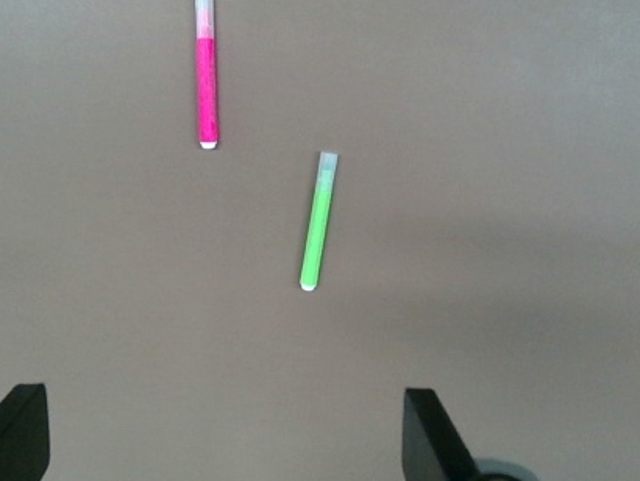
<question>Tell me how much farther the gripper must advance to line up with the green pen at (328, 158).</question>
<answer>~397 mm</answer>
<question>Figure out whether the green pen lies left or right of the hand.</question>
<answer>right</answer>
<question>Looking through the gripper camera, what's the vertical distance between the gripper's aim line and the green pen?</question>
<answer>up by 37 mm</answer>
